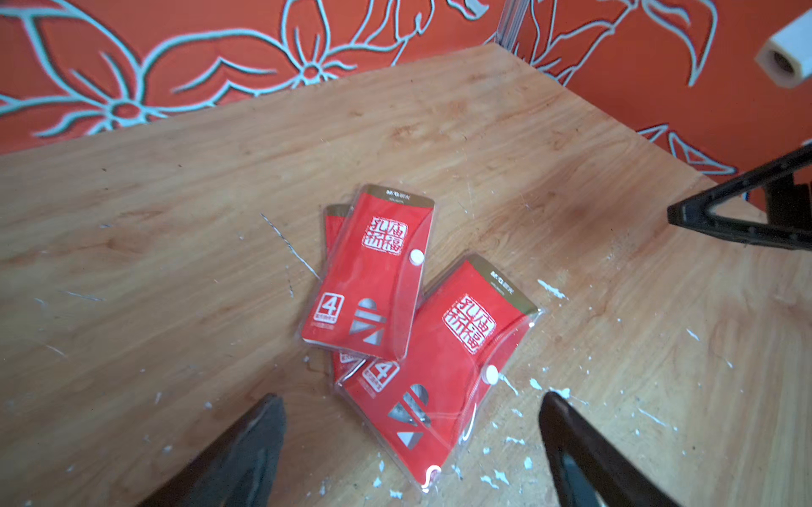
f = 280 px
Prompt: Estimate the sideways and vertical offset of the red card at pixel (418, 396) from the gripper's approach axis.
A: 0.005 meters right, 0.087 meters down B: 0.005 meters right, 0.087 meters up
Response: A

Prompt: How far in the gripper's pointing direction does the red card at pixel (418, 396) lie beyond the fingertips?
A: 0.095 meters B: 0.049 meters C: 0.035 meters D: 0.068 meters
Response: D

